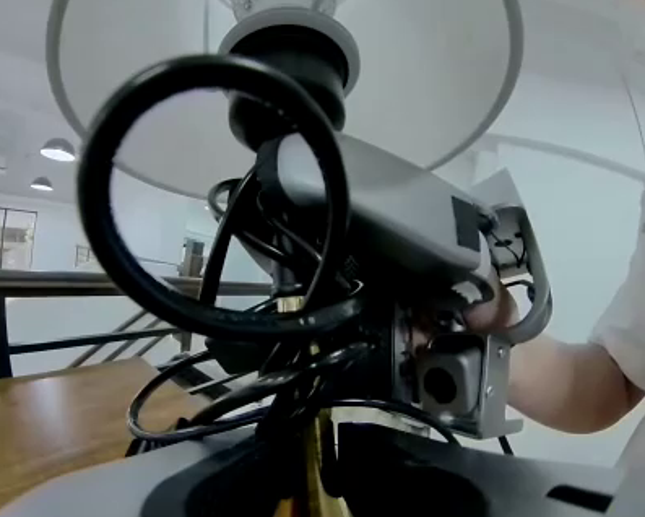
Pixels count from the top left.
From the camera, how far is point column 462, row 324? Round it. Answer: about 0.13 metres
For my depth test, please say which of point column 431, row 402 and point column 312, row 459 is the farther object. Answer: point column 431, row 402
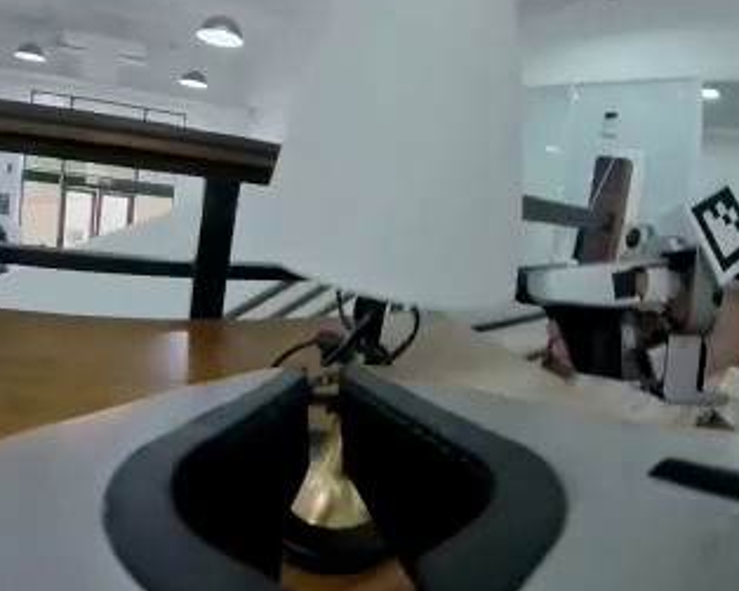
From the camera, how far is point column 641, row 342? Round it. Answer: about 0.27 metres
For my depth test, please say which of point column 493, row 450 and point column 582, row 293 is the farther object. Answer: point column 582, row 293
